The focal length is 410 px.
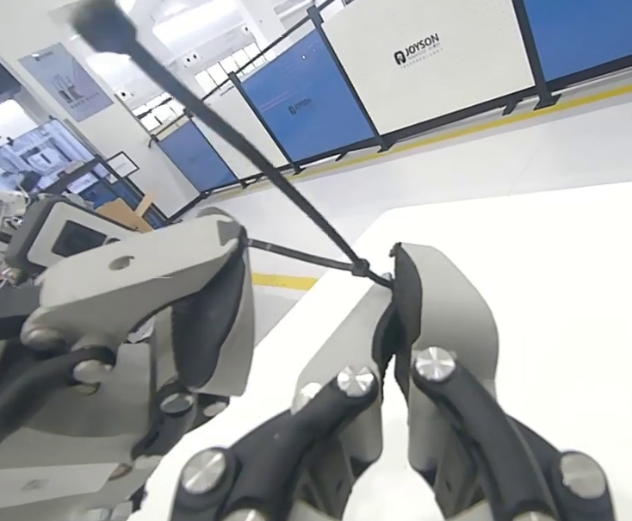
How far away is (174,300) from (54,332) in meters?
0.030

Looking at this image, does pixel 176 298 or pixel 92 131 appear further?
pixel 92 131

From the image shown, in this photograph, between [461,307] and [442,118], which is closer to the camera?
[461,307]

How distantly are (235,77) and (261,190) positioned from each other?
104.6 centimetres

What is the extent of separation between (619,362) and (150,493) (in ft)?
1.668

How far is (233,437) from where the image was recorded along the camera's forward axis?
0.467 meters

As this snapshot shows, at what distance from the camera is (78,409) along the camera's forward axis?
0.134 metres

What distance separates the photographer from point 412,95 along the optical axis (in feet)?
8.970

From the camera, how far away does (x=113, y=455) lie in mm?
139

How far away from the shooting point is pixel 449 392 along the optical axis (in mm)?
77

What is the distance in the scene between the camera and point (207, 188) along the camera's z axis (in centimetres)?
545.2

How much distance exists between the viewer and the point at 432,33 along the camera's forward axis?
2.358 m

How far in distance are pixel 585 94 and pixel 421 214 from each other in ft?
6.621

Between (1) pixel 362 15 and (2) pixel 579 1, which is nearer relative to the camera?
(2) pixel 579 1

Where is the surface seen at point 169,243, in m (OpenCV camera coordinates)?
(-0.037, -0.004, 0.117)

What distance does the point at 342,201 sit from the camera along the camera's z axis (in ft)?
9.147

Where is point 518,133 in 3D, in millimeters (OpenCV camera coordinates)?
(1165, -724, 2020)
